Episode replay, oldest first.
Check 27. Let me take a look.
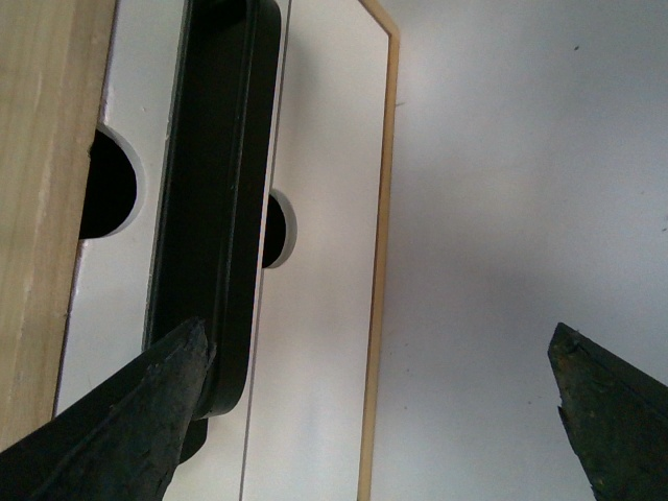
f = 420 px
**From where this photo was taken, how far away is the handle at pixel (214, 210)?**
~146 mm

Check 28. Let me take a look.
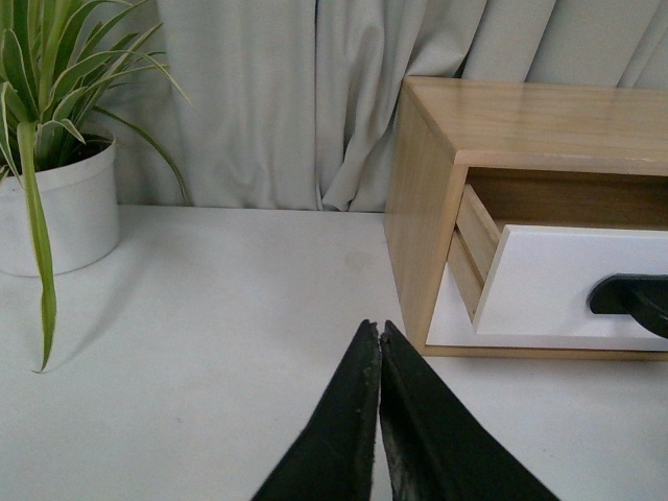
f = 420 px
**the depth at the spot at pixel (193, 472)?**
~303 mm

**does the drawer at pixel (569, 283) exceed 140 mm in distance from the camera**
Yes

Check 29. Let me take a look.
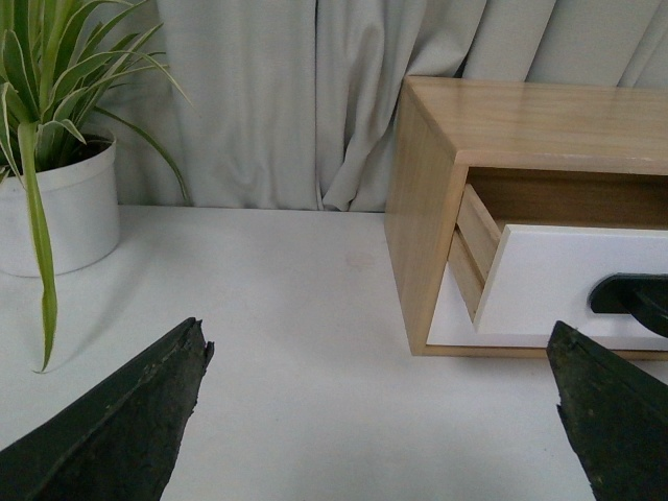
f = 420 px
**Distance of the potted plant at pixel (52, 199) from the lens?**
~432 mm

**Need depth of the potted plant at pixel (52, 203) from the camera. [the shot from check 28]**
~436 mm

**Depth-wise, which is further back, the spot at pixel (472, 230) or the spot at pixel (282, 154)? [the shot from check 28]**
The spot at pixel (282, 154)

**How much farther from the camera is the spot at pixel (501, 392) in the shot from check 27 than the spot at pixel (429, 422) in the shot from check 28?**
169 mm

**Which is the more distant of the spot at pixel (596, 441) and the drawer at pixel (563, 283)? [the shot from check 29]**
The drawer at pixel (563, 283)

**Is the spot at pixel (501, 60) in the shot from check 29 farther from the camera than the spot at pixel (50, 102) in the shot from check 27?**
Yes

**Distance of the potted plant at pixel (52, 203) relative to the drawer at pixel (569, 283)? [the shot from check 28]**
~481 mm

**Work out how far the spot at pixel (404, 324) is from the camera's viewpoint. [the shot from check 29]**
~444 mm

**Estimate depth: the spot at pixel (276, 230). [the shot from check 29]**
~596 mm

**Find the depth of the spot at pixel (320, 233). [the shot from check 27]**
~234 mm

